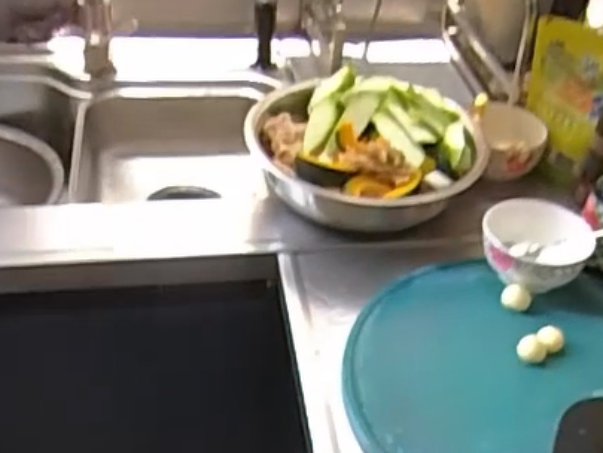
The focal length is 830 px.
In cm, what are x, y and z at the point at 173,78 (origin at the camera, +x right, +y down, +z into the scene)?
(-19.5, -22.6, 126.9)

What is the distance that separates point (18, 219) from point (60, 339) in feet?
0.61

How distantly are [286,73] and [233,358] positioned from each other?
458mm

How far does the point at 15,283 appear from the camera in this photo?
2.909 feet

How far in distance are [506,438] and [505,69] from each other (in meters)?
0.59

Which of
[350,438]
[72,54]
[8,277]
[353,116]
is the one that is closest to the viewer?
[350,438]

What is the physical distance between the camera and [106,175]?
1.28 m

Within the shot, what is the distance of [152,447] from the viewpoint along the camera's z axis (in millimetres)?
1119

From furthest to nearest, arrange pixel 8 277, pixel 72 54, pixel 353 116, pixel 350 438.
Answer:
1. pixel 72 54
2. pixel 353 116
3. pixel 8 277
4. pixel 350 438

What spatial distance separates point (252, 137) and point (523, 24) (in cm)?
37.3

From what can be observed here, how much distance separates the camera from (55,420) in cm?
108.4

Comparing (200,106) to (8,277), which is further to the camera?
(200,106)

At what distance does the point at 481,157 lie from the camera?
94.3 cm

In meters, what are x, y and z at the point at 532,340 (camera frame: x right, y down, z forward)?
(0.220, 0.109, 0.781)

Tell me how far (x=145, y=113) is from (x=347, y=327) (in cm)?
57.8

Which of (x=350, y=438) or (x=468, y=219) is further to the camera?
(x=468, y=219)

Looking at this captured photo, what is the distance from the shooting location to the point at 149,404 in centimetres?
110.1

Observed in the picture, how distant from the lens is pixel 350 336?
82.6cm

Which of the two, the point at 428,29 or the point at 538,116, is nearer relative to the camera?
the point at 538,116

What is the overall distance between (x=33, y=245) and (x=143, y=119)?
41.8cm

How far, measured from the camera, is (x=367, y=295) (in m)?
0.87

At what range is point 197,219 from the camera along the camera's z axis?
3.087 ft

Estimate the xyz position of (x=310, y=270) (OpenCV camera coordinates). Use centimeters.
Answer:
(1.0, 4.8, 90.3)
